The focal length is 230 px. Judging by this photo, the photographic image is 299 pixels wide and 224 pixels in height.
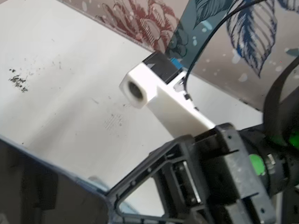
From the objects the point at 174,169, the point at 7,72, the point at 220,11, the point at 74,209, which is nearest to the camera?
the point at 74,209

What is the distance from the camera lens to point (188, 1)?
562 millimetres

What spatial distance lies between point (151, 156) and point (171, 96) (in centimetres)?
5.2

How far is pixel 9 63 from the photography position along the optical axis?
45.0 centimetres

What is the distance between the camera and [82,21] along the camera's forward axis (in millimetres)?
599

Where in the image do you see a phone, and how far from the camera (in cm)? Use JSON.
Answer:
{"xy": [30, 203], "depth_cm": 17.7}

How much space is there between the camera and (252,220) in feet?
0.572

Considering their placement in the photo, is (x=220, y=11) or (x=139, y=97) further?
(x=220, y=11)

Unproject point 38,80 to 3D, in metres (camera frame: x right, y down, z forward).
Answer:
(-0.233, -0.061, 0.455)

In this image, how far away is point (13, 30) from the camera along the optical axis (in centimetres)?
50.4

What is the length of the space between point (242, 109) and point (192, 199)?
0.459 metres

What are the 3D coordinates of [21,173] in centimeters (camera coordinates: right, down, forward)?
(-10.7, 4.8, 18.4)

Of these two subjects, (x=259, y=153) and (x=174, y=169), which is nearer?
(x=174, y=169)

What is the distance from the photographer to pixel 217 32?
0.592m

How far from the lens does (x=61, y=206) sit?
175 millimetres

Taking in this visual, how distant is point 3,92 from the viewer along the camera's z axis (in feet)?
1.347

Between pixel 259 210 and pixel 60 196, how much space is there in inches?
5.27

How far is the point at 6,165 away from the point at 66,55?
0.377 metres
